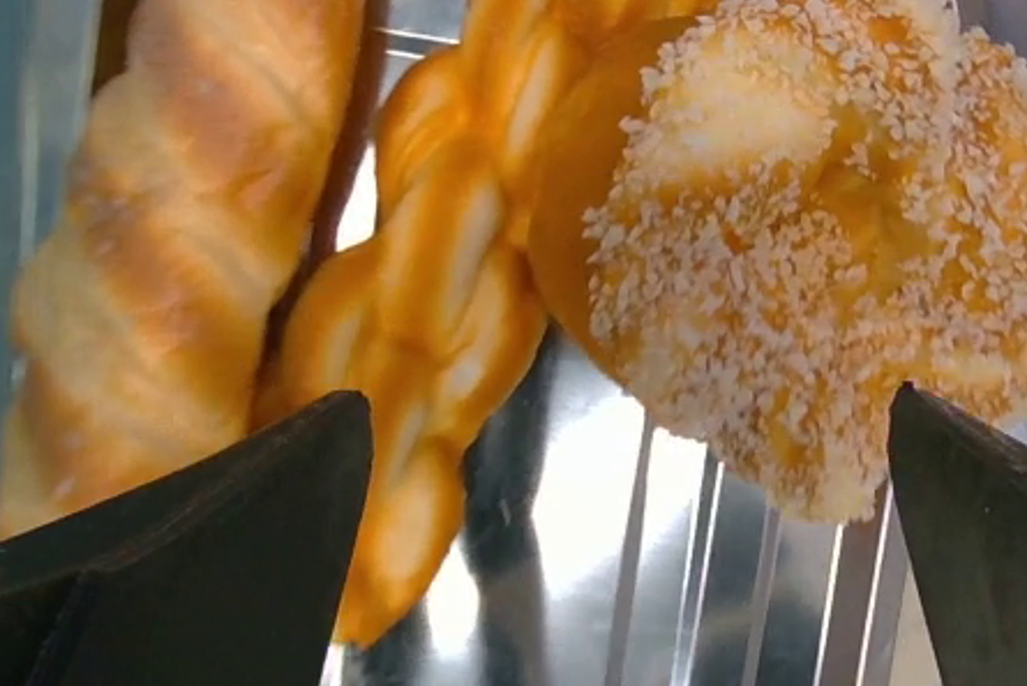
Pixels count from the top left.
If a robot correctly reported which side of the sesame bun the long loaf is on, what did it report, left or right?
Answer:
left
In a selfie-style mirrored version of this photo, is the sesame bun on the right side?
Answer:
no
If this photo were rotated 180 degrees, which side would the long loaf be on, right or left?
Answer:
right
